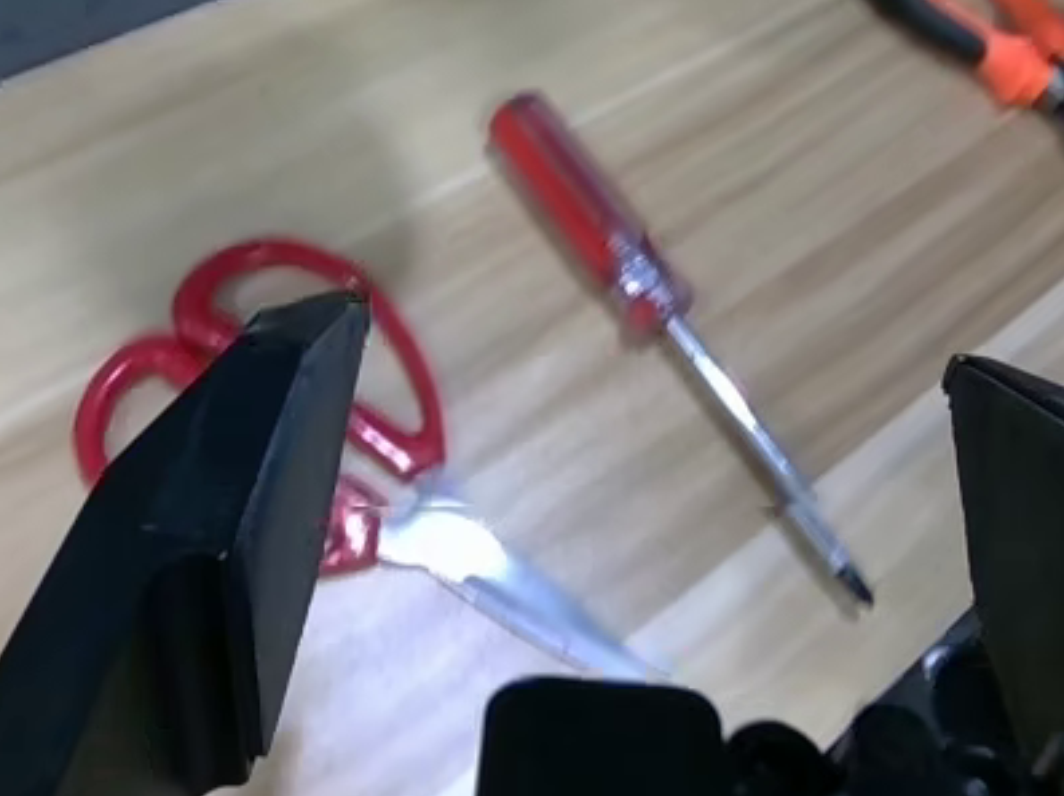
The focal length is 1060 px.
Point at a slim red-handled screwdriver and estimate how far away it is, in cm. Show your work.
Pixel: (545, 162)
Endpoints: (502, 105), (822, 515)
Size in pixels = sqrt((822 - 502)**2 + (515 - 105)**2) = 520 px
Real size ~ 15.5 cm
Distance from the camera = focal length * real size / size in pixels = 1060 * 15.5 / 520 = 31.6 cm
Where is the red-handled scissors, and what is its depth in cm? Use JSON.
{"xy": [159, 357], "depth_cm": 28.3}
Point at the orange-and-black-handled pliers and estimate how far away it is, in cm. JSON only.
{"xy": [1035, 68], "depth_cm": 37.4}
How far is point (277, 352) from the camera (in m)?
0.104
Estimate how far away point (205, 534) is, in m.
0.080
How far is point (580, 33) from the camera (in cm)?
37.1
